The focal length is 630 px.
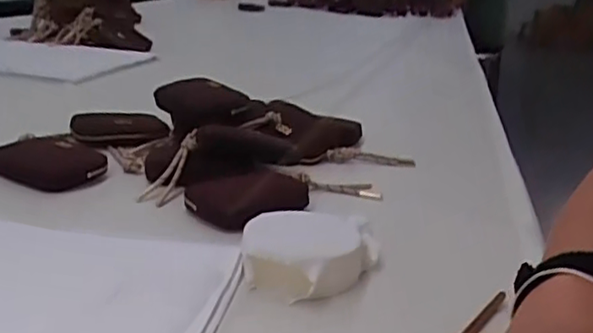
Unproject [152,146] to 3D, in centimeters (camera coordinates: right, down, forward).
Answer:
(-17.9, -2.5, 77.8)

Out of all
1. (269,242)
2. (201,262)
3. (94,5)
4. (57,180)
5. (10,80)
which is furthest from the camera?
(94,5)

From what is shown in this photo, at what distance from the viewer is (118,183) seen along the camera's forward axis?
67.1 centimetres

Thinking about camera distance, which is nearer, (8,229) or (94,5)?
(8,229)

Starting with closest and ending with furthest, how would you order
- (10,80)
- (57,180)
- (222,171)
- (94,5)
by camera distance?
(57,180) → (222,171) → (10,80) → (94,5)

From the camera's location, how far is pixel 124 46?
1537 millimetres

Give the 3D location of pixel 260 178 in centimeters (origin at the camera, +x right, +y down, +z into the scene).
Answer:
(-3.8, 1.3, 66.6)

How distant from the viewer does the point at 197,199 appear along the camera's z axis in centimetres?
64.8

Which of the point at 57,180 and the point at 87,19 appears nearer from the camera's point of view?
the point at 57,180

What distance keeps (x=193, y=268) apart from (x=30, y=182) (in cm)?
24.7

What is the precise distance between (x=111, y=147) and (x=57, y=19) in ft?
2.841

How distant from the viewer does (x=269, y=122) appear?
2.729ft

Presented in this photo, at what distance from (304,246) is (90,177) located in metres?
0.242

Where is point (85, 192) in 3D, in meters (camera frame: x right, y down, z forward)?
(-0.222, 0.027, 0.659)

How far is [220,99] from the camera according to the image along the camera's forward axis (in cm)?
78.4

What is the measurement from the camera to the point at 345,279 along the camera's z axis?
1.639 feet

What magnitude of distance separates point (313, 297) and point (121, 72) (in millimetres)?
1015

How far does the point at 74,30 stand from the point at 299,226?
1.114 m

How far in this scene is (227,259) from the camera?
51.6 centimetres

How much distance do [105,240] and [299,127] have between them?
1.309 feet

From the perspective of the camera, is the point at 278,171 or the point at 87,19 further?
the point at 87,19

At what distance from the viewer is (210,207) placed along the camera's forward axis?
26.02 inches

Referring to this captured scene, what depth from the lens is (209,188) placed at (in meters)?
0.652
